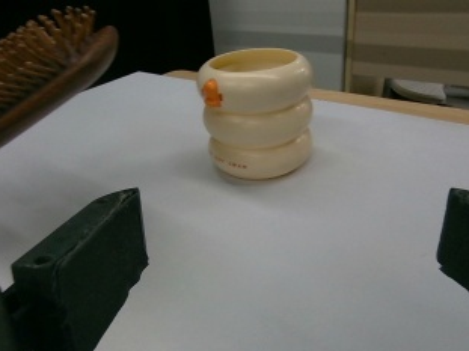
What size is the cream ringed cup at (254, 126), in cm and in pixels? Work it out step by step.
Actual size ≈ 12.8 cm
Endpoints: (254, 48), (254, 180)
Size in pixels = 180 - 48 = 132 px
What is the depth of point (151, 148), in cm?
37.6
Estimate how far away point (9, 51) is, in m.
0.200
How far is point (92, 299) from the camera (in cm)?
6.8
